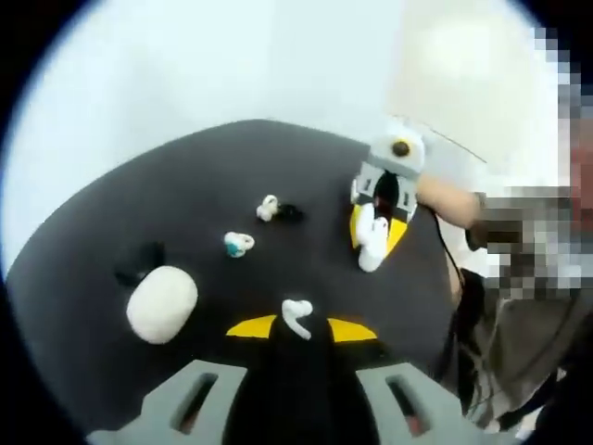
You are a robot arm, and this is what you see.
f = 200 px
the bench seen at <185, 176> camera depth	11.0 inches.
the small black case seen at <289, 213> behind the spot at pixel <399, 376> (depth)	7.0 inches.
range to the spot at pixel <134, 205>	8.1 inches.
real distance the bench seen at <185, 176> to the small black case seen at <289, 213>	7.9 inches.
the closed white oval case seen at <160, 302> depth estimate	3.9 inches.
